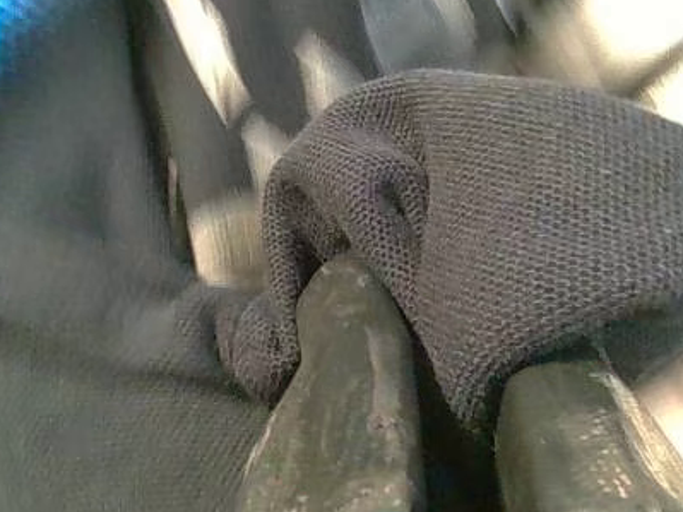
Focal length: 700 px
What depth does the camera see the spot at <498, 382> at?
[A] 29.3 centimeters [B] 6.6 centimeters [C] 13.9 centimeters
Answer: B
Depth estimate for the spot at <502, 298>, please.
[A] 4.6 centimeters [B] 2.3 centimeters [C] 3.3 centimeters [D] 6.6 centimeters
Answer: D
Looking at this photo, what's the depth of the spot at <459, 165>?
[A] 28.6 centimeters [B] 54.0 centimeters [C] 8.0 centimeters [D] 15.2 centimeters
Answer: C
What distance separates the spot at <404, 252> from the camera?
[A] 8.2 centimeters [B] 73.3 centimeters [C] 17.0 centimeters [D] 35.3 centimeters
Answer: A
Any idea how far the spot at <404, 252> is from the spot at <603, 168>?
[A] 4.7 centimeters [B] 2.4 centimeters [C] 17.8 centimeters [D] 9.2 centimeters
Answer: B
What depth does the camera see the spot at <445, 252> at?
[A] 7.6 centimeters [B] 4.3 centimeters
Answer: A
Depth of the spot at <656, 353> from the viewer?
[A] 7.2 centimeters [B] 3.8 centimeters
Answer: A
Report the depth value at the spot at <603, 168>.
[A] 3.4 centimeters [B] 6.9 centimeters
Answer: B
